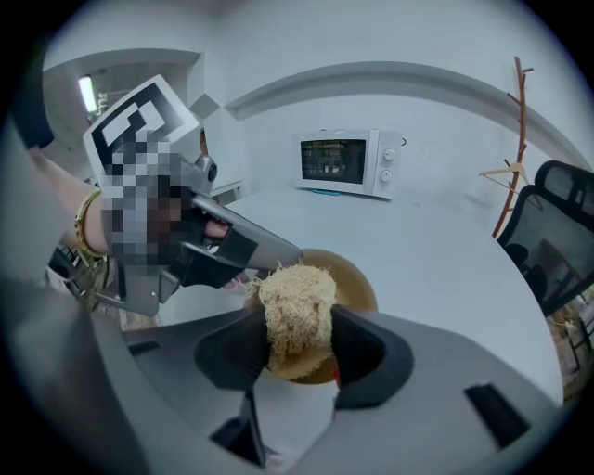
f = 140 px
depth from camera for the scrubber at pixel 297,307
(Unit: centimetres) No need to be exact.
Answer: ~9 centimetres
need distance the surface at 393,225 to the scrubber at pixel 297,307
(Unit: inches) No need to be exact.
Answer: ~14 inches
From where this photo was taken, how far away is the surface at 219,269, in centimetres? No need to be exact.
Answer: ~11 centimetres
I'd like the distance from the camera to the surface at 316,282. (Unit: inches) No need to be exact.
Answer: ~4 inches
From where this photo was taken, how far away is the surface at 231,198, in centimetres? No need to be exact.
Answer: ~139 centimetres
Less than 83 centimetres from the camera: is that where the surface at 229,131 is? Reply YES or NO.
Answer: NO
